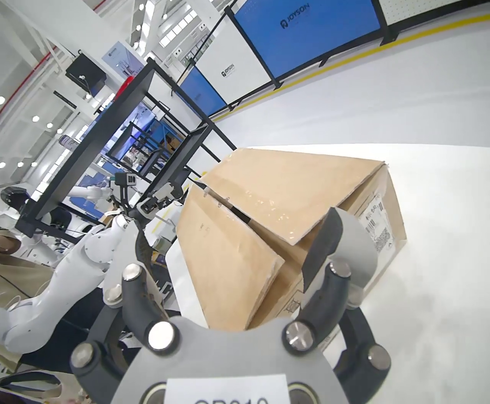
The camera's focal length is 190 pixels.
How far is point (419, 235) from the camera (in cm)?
24.2
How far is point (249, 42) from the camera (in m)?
2.462
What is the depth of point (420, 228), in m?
0.246
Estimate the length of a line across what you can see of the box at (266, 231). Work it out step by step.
Actual size ≈ 29.8 cm
Edges: (184, 257), (395, 192)
Size in the image = √((395 − 184)² + (257 − 192)²) = 221 px
